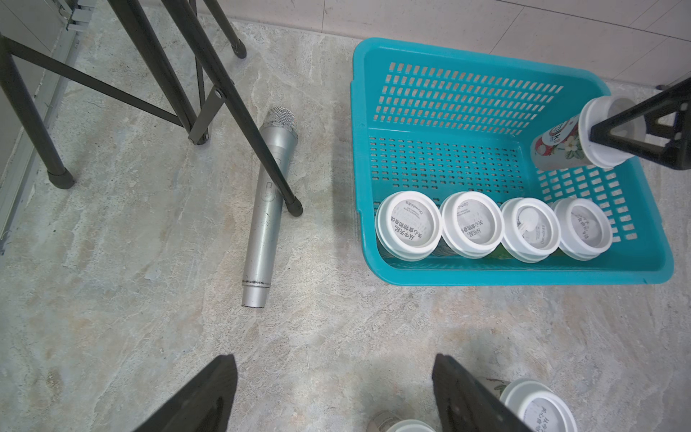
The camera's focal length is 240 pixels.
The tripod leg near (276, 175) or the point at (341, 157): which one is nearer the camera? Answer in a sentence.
Pretty sure it's the tripod leg near (276, 175).
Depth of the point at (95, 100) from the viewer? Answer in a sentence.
That's 12.4 inches.
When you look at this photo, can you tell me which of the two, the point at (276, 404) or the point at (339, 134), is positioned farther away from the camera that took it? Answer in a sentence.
The farther one is the point at (339, 134).
